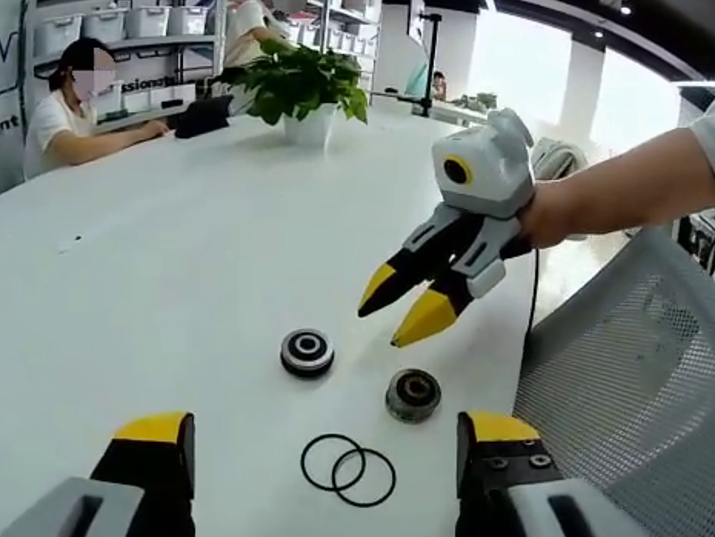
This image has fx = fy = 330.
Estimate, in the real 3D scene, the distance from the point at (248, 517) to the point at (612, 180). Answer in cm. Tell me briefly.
My estimate is 41.0 centimetres.
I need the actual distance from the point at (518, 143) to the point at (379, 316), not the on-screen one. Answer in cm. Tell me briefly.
Best guess: 20.7 centimetres.
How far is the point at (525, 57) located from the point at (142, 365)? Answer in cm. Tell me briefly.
They're about 574.5 centimetres apart.
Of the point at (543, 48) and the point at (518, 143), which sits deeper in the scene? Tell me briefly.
Looks like the point at (543, 48).
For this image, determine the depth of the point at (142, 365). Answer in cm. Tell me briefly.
The depth is 22.7 centimetres.
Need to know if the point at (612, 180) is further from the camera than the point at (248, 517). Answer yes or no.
yes
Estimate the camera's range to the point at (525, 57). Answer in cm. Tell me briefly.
Approximately 385.4 centimetres.
